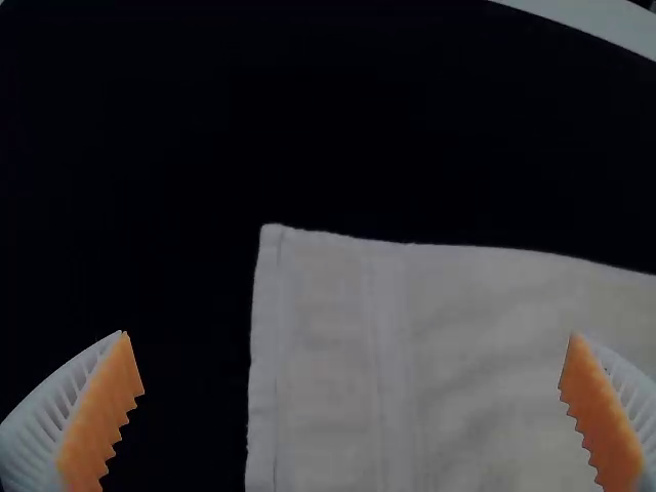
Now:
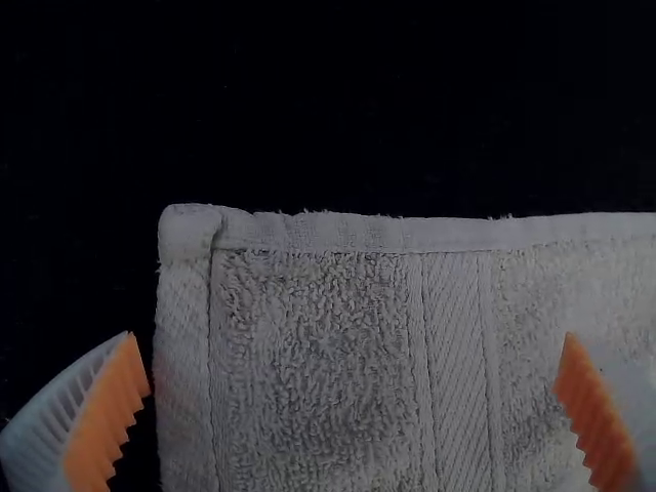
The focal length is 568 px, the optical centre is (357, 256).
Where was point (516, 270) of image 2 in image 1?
[416, 263]
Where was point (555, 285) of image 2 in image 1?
[439, 271]
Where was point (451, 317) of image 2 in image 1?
[381, 277]
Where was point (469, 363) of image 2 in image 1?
[390, 296]
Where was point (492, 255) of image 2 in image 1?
[403, 256]
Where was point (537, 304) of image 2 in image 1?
[428, 278]
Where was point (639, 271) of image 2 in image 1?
[499, 271]
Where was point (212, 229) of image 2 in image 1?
[280, 234]
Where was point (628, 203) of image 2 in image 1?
[495, 241]
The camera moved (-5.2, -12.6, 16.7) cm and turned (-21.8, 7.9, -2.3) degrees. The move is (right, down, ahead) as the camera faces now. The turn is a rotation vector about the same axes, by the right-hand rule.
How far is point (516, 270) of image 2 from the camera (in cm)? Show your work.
Same point in image 1: (416, 263)
Lens distortion: small
Without the rotation = (416, 263) rotated by (21.8, -7.9, 2.3) degrees = (342, 38)
Parallax in y = 38 - 270 = -232 px
Pixels from centre = 38 - 256 = -218 px
Depth = (focal length * move down - pixels from centre * move ahead) / parallax = (568 * (-12.6) - (-218) * 16.7) / (-232) = (-7156.8 - (-3640.6)) / (-232) = -3516.2 / (-232) = 15.2 cm
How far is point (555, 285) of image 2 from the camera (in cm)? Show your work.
Same point in image 1: (439, 271)
Lens distortion: too large to triangulate
Depth ≈ 15.6 cm
